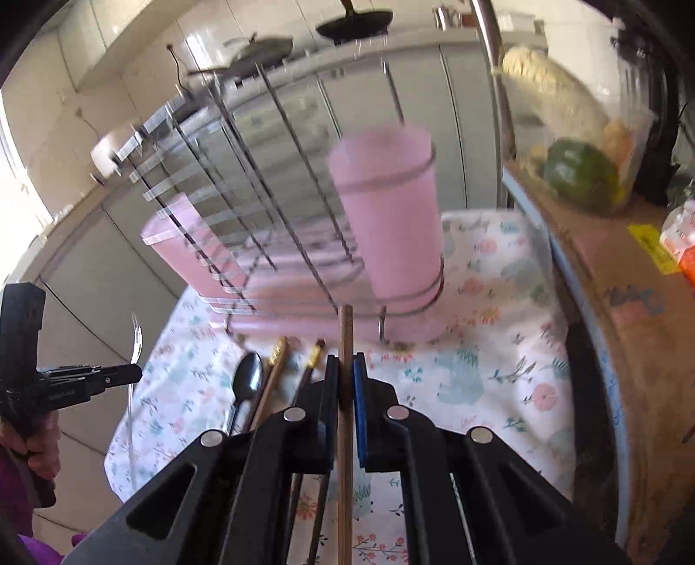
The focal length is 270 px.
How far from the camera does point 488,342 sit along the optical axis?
20.1cm

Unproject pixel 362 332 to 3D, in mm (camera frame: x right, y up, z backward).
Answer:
(12, -41, -220)

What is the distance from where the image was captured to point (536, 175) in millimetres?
277

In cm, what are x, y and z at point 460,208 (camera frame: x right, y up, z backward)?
(43.3, 28.9, -94.8)

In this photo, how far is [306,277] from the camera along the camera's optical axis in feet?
0.910

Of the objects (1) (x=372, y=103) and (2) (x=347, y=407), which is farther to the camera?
(1) (x=372, y=103)

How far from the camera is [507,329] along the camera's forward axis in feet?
0.646

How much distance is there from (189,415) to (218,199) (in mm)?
1008

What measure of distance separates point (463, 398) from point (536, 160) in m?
0.321

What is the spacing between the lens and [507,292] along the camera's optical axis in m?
0.218

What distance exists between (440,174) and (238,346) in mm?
863

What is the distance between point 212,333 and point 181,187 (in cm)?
100.2

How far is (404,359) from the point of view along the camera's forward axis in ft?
0.725

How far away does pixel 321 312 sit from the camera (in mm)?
237

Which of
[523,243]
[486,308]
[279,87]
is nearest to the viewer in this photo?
[486,308]

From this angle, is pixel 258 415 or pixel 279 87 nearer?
pixel 258 415

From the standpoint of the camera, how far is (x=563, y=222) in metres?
0.229
